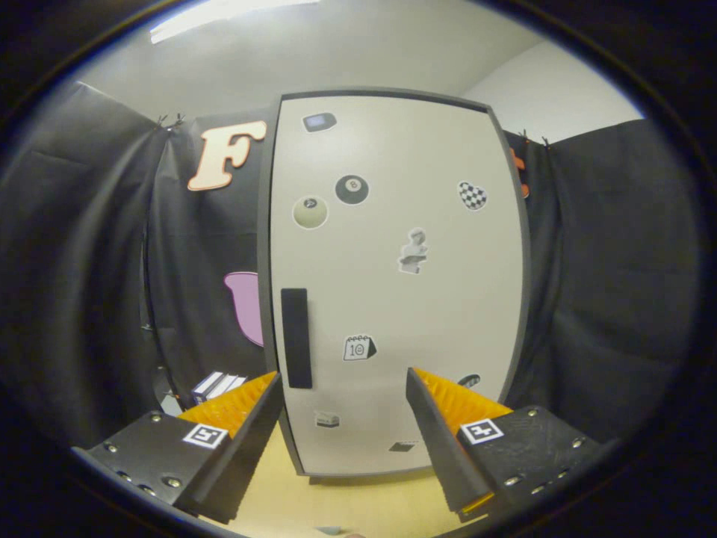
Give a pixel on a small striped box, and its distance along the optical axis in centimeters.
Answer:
[219,384], 50.6 centimeters

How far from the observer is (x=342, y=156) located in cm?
28.5

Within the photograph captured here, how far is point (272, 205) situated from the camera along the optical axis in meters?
0.282

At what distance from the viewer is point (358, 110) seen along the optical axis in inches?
11.37

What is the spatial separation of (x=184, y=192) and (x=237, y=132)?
0.309 metres

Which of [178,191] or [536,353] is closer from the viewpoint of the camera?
[178,191]

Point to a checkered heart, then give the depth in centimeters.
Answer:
(472,195), 29.1 centimeters

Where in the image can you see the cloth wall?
[81,261]

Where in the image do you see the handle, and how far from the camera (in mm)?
(296, 337), 255 mm

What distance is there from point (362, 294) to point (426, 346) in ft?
0.378

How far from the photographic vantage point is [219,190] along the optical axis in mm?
676

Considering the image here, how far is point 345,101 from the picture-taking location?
0.290 metres

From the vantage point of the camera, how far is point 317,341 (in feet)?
0.934

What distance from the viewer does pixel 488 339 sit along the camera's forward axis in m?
0.297

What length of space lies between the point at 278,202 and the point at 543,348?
4.241 feet

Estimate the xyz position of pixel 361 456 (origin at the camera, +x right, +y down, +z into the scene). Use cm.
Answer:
(1.1, 37.0, 30.3)

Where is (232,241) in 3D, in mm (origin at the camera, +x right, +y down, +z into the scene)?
(-390, -101, 689)

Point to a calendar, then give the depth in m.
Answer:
(358, 347), 0.288 m

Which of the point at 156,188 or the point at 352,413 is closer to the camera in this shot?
the point at 352,413

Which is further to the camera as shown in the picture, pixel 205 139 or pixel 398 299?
pixel 205 139

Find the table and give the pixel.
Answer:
(342,501)

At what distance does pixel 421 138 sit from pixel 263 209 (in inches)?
9.53

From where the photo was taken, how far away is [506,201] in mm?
294
